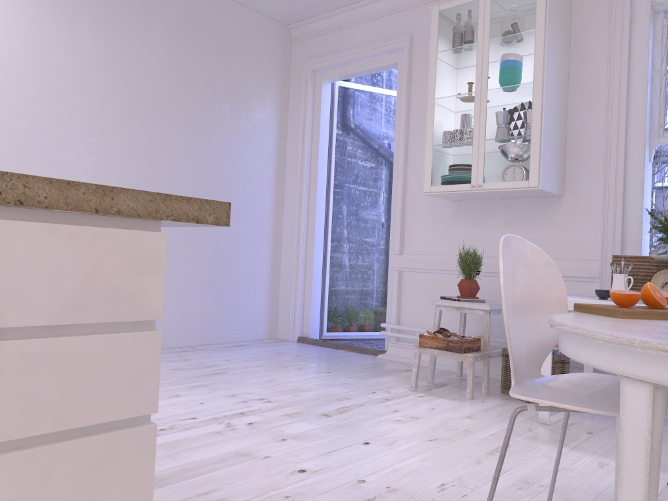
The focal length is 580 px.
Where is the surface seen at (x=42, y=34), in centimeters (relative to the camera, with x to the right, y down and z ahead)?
(-190, -141, 377)

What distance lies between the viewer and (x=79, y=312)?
862mm

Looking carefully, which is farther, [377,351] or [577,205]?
[377,351]

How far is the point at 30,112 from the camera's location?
3731mm

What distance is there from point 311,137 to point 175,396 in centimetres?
297

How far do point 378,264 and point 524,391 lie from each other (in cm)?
414

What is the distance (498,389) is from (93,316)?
124 inches

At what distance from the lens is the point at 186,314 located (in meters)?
4.66

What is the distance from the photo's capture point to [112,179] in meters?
4.16

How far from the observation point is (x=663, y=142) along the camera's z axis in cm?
350

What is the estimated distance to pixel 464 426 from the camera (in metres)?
2.70

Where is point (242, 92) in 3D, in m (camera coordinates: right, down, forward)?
(-0.79, -1.38, 5.05)

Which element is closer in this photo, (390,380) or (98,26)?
(390,380)

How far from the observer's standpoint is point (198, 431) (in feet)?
7.99

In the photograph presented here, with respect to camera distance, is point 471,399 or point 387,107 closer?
point 471,399

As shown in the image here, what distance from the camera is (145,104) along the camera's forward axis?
4.34m

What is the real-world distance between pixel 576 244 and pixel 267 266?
271 centimetres

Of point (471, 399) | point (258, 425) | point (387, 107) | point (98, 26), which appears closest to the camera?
point (258, 425)

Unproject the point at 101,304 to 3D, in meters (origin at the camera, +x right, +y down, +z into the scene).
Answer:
(-0.36, 0.08, 0.89)

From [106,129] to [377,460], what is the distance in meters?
3.10

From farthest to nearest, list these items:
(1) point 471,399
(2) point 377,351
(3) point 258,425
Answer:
1. (2) point 377,351
2. (1) point 471,399
3. (3) point 258,425

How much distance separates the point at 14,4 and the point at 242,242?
2400mm

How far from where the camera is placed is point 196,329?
474cm
